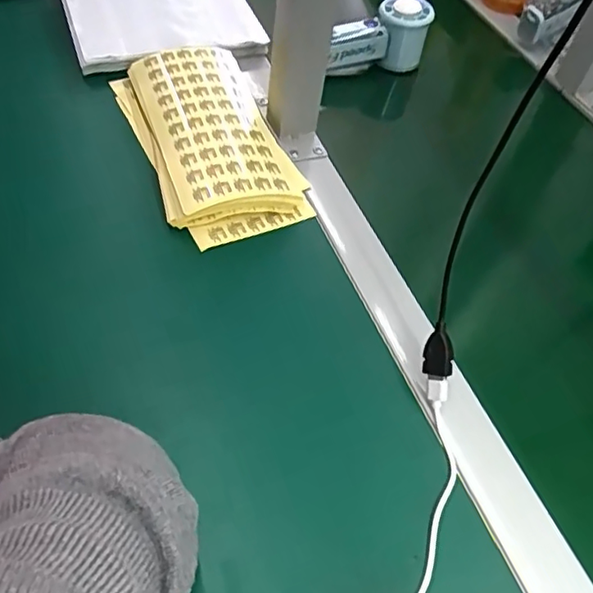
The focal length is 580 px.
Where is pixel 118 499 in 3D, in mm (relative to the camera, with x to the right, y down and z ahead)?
(-65, 74, 209)

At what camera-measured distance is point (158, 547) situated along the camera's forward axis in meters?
0.21

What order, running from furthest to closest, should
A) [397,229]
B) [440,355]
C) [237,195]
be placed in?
[397,229], [237,195], [440,355]

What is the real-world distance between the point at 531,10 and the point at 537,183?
0.22 meters

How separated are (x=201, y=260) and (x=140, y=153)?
0.14m

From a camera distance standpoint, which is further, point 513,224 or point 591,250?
point 513,224

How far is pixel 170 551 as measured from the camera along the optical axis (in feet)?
0.68

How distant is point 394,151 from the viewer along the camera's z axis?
95.9 cm

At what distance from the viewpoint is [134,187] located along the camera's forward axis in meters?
0.64

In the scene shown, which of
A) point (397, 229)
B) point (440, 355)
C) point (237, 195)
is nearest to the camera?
point (440, 355)

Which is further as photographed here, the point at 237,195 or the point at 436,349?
the point at 237,195

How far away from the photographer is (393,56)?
0.63 meters

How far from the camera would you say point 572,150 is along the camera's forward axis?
28.51 inches

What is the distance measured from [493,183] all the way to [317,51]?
0.43 m

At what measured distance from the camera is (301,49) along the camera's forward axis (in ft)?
1.59

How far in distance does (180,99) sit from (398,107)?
27.9 cm

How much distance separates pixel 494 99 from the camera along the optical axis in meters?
0.77

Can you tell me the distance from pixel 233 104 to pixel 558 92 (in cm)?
38.2

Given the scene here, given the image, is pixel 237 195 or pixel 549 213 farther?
pixel 549 213

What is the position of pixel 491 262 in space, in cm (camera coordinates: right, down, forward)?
(29.1, -5.1, 88.5)

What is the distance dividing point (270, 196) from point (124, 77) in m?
0.23

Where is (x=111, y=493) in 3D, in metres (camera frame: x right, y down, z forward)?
(-0.068, 0.072, 0.209)

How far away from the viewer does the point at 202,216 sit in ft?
1.52
